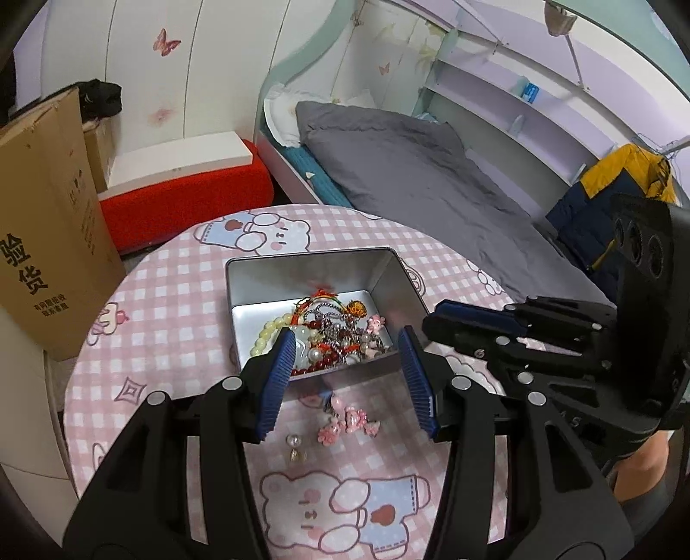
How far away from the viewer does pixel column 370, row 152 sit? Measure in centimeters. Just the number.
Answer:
99.7
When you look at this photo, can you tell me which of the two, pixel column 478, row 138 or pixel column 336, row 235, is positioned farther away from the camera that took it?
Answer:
pixel column 478, row 138
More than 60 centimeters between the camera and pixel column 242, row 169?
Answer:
yes
